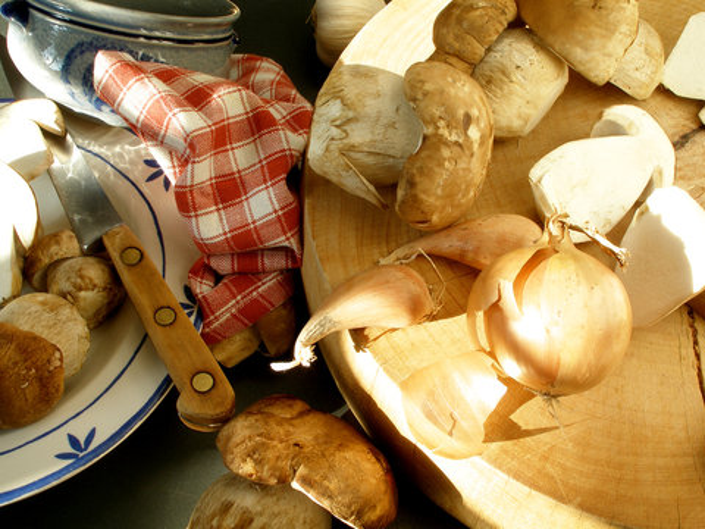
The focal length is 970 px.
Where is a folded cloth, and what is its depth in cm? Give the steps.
Position in the image: (223, 172)
Edges: (182, 69), (268, 310)
Span in the image = sqrt((268 - 182)**2 + (310 - 69)**2) = 256 px
Physical span ~ 13.6 cm
Depth = focal length * physical span / span in the image = 970 * 13.6 / 256 = 51.5 cm
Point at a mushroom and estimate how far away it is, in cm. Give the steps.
Position in the image: (444, 146)
Edges: (436, 228), (451, 66)
Span in the image = sqrt((451 - 436)**2 + (228 - 66)**2) = 163 px
Physical span ~ 7.4 cm
Depth = focal length * physical span / span in the image = 970 * 7.4 / 163 = 44.0 cm
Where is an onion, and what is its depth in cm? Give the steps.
Position in the image: (551, 315)
Edges: (494, 262), (611, 371)
Span in the image = sqrt((611 - 494)**2 + (371 - 262)**2) = 160 px
Physical span ~ 6.7 cm
Depth = focal length * physical span / span in the image = 970 * 6.7 / 160 = 40.6 cm
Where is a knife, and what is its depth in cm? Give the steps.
Position in the image: (141, 290)
Edges: (47, 134), (223, 422)
Span in the image = sqrt((223 - 47)**2 + (422 - 134)**2) = 338 px
Physical span ~ 16.7 cm
Depth = focal length * physical span / span in the image = 970 * 16.7 / 338 = 47.9 cm
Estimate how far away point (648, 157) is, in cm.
47.4
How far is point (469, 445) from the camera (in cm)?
42.3
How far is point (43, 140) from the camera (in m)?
0.518
